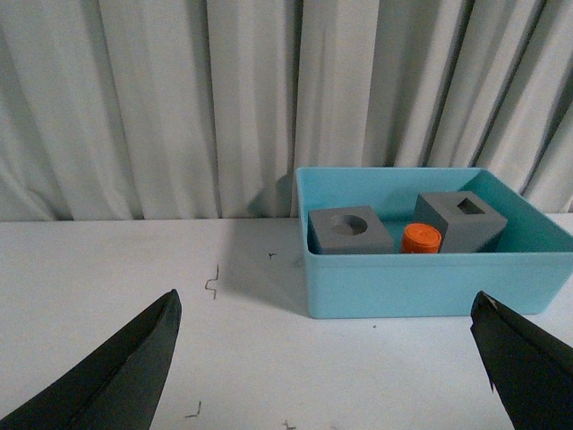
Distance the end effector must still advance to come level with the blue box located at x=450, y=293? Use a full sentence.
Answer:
The along-axis distance from the fingertips to the blue box located at x=450, y=293 works out to 23.9 centimetres.
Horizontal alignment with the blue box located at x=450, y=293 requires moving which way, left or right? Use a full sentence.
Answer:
The lateral correction needed for the blue box located at x=450, y=293 is to the right.
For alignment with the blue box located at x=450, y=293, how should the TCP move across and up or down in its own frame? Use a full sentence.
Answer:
To line the gripper up with the blue box located at x=450, y=293 in its own frame, it should move 18.3 centimetres to the right and 21.1 centimetres down.
